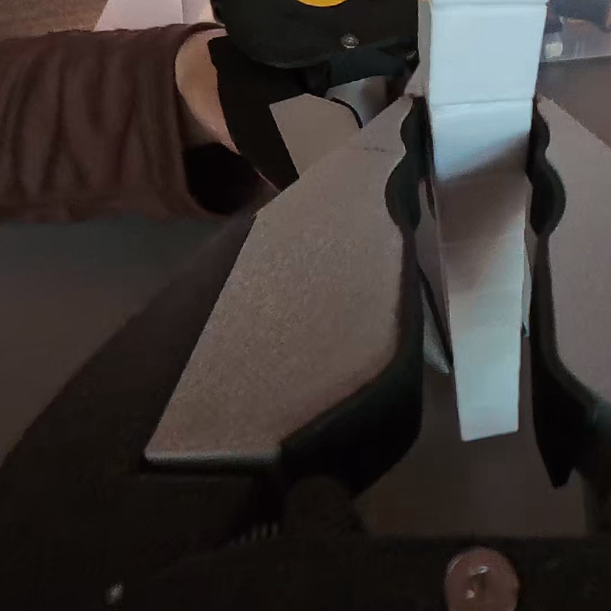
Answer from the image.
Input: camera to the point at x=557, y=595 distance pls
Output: Its depth is about 5.2 centimeters.
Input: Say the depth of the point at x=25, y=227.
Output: Its depth is about 37.3 centimeters.
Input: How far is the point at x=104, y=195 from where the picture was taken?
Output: Its depth is about 35.5 centimeters.
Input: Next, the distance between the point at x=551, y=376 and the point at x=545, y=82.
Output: ~34.0 centimeters
